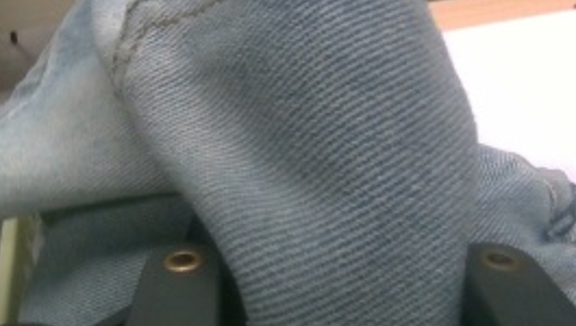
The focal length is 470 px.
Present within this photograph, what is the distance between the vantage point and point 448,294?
6.8cm

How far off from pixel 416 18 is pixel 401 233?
0.107ft

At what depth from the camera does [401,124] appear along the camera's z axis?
6.6cm

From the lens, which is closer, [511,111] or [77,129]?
[77,129]

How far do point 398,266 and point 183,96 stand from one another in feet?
0.13

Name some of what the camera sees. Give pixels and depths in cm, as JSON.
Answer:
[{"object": "denim", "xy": [320, 146], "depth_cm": 6.5}]

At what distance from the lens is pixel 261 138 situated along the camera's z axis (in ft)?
0.23

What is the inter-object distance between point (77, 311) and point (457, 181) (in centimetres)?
7.4

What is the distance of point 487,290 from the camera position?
6.8 centimetres

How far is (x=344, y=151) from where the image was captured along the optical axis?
0.211 ft

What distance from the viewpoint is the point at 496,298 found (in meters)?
0.07

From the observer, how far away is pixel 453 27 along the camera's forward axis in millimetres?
521

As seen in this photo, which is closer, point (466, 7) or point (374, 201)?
point (374, 201)

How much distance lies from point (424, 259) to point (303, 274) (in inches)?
0.66

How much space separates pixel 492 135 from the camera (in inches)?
14.53

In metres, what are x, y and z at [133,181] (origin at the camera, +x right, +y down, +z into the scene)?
(-0.029, 0.003, 0.088)

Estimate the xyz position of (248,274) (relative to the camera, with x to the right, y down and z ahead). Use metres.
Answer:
(-0.006, 0.016, 0.067)

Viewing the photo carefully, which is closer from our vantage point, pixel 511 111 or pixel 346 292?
pixel 346 292
